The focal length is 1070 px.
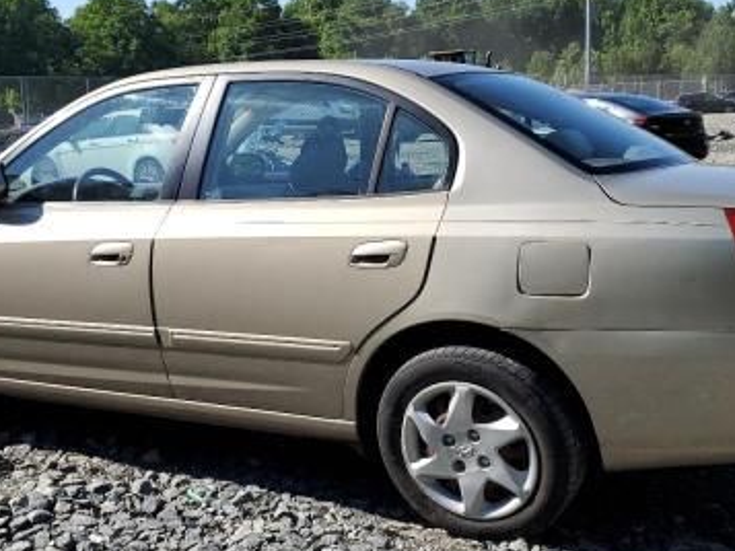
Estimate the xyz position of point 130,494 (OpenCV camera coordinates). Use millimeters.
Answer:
(-945, 875, 4200)

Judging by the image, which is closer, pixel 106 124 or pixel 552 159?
pixel 552 159

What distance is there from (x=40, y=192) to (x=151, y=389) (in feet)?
3.30

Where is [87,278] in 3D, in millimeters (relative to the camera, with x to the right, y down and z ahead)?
(-1120, 12, 4227)

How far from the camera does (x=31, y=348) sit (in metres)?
4.46

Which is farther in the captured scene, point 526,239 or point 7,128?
point 7,128

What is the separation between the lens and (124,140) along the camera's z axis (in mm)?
4414

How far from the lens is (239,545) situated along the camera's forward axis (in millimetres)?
3716

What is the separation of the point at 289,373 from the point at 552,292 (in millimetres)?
1043

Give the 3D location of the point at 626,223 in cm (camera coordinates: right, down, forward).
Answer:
(81, -16, 338)

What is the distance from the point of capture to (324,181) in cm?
391

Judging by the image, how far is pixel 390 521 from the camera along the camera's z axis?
394cm

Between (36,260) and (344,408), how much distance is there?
1.48m

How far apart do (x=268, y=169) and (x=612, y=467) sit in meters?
1.65

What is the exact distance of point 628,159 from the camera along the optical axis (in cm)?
391

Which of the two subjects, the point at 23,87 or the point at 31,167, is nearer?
the point at 31,167

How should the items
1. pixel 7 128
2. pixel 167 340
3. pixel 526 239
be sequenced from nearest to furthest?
1. pixel 526 239
2. pixel 167 340
3. pixel 7 128

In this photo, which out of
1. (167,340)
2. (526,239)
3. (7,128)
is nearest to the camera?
(526,239)

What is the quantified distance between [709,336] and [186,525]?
6.42 feet

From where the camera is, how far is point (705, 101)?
60.1 meters

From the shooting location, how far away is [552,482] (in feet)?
11.5

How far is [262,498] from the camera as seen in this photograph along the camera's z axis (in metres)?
4.15

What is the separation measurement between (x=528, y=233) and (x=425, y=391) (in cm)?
64
